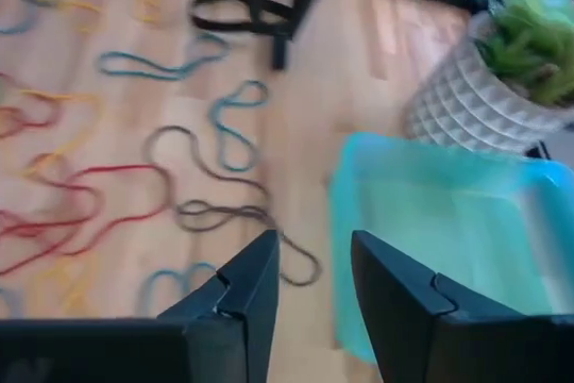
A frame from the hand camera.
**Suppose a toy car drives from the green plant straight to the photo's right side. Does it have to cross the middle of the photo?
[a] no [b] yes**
a

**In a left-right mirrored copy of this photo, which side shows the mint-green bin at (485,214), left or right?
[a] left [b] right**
a

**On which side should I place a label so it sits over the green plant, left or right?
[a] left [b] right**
b

